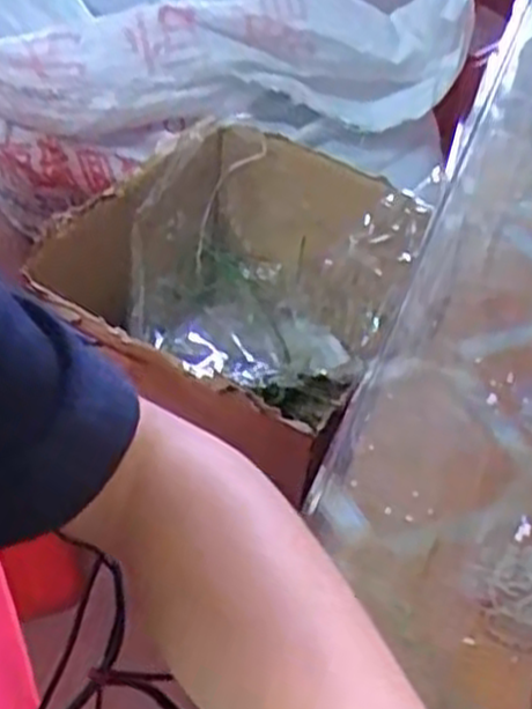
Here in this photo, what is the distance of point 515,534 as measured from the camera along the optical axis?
0.338 metres

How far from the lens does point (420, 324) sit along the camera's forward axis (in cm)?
41.0

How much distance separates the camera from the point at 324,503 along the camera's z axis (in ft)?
1.155

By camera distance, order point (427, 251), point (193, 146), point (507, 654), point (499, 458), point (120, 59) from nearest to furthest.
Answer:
point (507, 654) → point (499, 458) → point (427, 251) → point (193, 146) → point (120, 59)

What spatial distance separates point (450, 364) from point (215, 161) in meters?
0.560

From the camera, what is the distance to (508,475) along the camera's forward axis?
35.5 cm

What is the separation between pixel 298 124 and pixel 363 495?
79.8 cm

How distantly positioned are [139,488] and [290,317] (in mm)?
662

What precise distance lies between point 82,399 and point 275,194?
0.633 m

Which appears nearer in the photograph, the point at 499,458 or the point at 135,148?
the point at 499,458

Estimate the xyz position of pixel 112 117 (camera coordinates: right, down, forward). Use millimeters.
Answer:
(-169, -262, 1033)

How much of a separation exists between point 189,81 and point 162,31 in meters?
0.059

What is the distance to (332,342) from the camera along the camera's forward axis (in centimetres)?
94.7

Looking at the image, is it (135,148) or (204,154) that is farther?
(135,148)

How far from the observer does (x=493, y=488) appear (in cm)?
35.1

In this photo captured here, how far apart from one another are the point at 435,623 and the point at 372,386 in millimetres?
110

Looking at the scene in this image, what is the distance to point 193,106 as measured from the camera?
1.045 metres

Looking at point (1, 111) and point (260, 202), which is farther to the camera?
point (1, 111)

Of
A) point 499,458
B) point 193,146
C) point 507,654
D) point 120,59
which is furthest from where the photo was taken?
point 120,59

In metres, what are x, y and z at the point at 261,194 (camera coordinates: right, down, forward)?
(-0.004, -0.155, 0.898)

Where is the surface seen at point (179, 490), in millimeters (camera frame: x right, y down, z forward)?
(-28, 44, 294)

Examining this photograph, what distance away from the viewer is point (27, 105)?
1.016 m

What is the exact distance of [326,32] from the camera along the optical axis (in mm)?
1001
